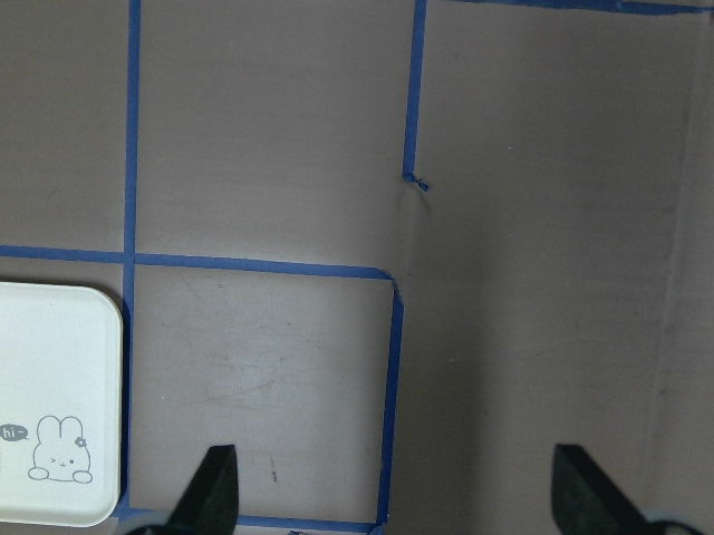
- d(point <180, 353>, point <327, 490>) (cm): 18.5
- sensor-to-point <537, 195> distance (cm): 45.2
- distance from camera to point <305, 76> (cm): 44.2
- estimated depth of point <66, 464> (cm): 47.6
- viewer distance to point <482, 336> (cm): 46.5
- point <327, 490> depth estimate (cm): 48.0
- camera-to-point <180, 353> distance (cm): 46.7
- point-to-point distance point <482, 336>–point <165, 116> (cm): 33.8
